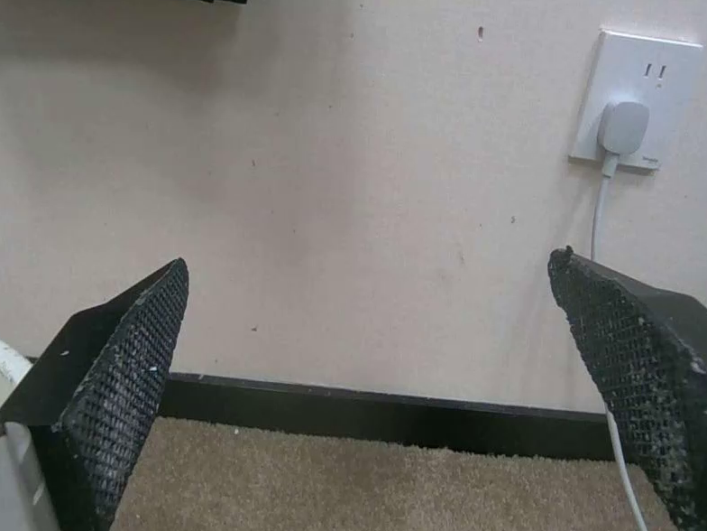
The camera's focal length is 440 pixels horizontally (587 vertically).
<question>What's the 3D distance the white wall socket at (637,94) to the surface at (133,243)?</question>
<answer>529 millimeters.</answer>
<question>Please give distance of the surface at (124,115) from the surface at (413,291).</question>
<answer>343 millimeters.</answer>
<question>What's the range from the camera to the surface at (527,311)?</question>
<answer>531 millimeters.</answer>
